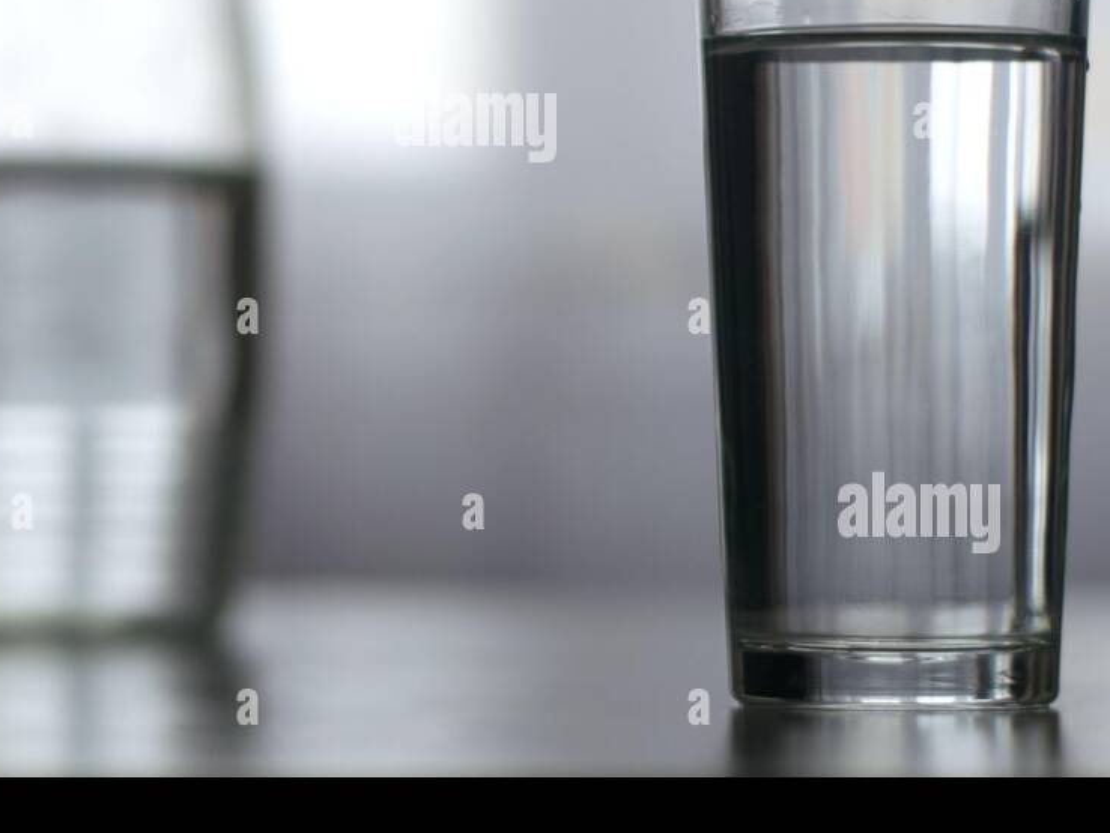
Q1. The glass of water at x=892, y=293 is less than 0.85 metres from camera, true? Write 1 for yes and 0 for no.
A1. 1

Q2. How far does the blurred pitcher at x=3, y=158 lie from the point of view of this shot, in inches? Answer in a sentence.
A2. The blurred pitcher at x=3, y=158 sits 29.9 inches from the camera.

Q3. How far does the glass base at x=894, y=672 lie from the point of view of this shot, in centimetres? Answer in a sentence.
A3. The glass base at x=894, y=672 appears at a camera distance of 57.8 centimetres.

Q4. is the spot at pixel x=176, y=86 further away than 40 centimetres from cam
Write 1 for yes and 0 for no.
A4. 1

